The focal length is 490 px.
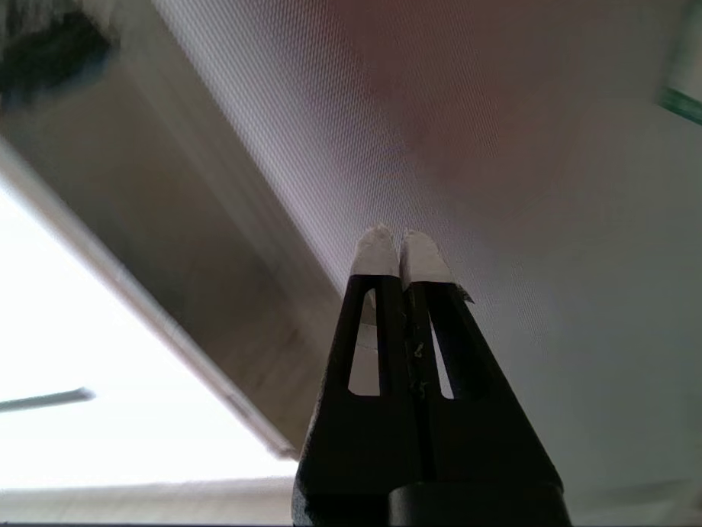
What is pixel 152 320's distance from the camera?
1.211 metres

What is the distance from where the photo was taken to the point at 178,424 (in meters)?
1.496

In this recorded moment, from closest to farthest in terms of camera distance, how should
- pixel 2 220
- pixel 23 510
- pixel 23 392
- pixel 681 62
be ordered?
1. pixel 681 62
2. pixel 2 220
3. pixel 23 392
4. pixel 23 510

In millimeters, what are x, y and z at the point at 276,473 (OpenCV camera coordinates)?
(-239, 674, 1597)

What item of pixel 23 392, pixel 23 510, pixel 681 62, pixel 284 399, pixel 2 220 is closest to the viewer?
pixel 681 62

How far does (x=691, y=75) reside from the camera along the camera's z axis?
478 mm

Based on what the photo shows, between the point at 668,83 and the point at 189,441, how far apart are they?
5.060 feet

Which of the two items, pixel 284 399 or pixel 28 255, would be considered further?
pixel 284 399

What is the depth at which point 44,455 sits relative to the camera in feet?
6.305

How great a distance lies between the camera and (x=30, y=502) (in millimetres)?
2188

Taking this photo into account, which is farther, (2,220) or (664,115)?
(2,220)

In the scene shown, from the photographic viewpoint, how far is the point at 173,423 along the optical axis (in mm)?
1503

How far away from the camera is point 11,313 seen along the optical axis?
1.276m

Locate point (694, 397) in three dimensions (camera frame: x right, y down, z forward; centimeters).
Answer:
(52.8, 20.6, 75.4)

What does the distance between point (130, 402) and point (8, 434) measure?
76.9 cm

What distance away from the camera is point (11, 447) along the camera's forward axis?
1927mm

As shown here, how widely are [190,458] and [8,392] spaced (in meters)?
0.695

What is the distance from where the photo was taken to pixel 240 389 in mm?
1367

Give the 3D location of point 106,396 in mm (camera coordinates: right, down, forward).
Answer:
(-723, 391, 1470)

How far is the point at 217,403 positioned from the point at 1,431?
3.483 feet

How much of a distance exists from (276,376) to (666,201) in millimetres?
997

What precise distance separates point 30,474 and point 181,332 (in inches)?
57.56

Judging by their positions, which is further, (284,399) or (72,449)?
(72,449)
